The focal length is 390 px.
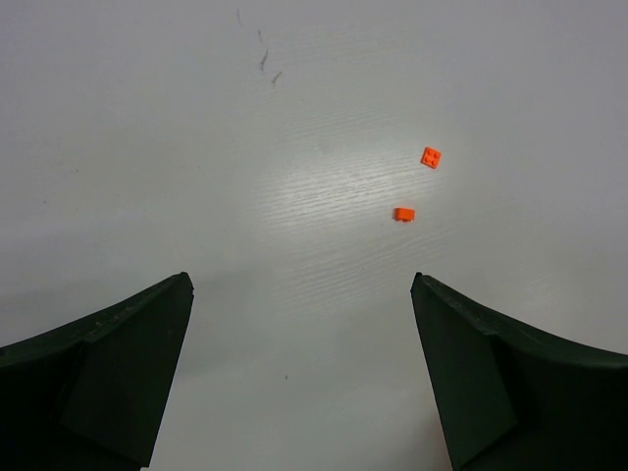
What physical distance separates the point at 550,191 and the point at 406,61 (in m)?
0.209

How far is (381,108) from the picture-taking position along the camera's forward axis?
35.6cm

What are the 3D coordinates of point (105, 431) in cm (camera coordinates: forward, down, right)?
(9.1, 4.7, -5.1)

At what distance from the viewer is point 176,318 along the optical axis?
13.5 cm

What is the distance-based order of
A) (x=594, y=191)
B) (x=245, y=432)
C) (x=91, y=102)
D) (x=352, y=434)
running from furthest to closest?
(x=594, y=191), (x=352, y=434), (x=245, y=432), (x=91, y=102)

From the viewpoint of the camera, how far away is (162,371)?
0.403 feet

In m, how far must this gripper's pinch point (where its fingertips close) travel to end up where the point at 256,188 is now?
0.193

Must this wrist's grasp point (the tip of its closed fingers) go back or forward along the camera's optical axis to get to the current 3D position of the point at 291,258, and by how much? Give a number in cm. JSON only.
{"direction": "forward", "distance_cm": 18.7}

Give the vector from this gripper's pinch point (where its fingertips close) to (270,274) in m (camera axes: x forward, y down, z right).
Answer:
(0.183, 0.015, -0.034)

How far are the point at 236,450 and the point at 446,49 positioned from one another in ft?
1.371

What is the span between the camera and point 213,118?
317 mm

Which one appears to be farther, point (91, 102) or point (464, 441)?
point (91, 102)

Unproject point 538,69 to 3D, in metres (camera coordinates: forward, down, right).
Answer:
(0.402, -0.176, 0.233)

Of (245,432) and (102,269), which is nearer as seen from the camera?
(102,269)

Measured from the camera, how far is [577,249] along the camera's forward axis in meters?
0.421

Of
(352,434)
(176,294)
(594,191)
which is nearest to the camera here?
(176,294)

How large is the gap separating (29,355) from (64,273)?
25.6 cm

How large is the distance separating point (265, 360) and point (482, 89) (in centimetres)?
33.5

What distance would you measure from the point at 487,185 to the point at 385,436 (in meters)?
0.265

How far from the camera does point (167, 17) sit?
0.306 metres

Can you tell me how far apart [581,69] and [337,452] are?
473 mm

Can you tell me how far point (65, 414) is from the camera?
0.252 ft

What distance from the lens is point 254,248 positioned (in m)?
0.328

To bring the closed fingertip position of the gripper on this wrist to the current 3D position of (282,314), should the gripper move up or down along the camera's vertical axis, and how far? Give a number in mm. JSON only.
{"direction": "down", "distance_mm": 50}

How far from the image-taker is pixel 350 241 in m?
0.351

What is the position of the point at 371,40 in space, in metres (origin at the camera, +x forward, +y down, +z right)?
(0.352, -0.180, 0.049)
